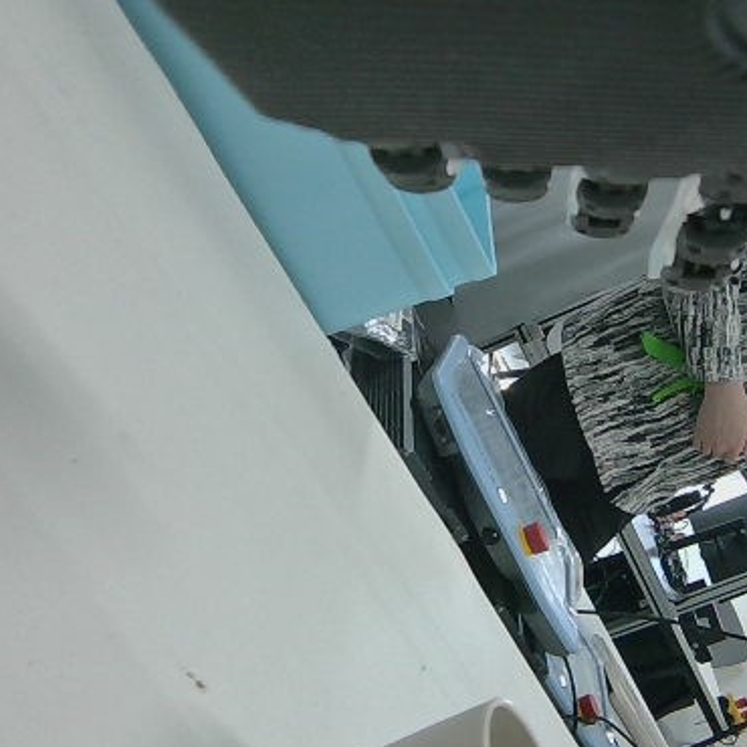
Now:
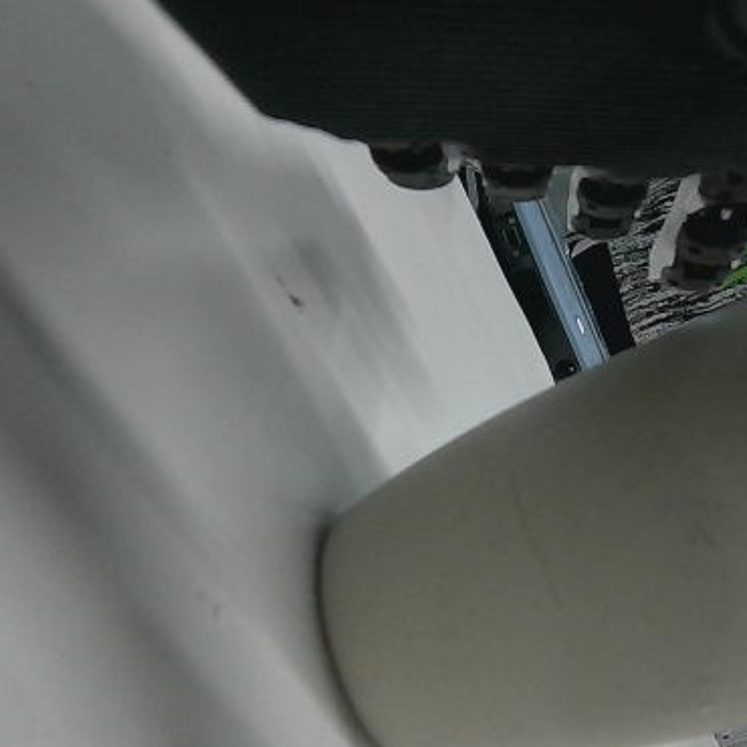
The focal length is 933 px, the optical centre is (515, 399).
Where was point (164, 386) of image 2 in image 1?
out of view
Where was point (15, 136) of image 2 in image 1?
[26, 699]
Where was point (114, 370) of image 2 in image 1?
out of view
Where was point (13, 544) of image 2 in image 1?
out of view
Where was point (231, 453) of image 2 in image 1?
out of view
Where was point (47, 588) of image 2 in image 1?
out of view
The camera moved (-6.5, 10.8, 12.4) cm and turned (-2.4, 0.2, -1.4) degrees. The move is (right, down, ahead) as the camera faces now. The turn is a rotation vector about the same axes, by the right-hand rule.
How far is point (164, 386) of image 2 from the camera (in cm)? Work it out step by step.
Same point in image 1: out of view, so can't triangulate
Depth by eye ≈ 15.1 cm
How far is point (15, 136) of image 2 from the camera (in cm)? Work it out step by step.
Same point in image 1: (26, 699)
Lens distortion: small
Corrected for the turn = (26, 699) rotated by (2.4, -0.2, 1.4) degrees = (21, 645)
Parallax in y = 645 − 136 = 509 px
Pixels from centre = 645 − 399 = 246 px
Depth = (focal length × move down − pixels from centre × move ahead) / parallax = (933 × 10.8 − 246 × 12.4) / 509 = (10076.4 − 3050.4) / 509 = 7026 / 509 = 13.8 cm
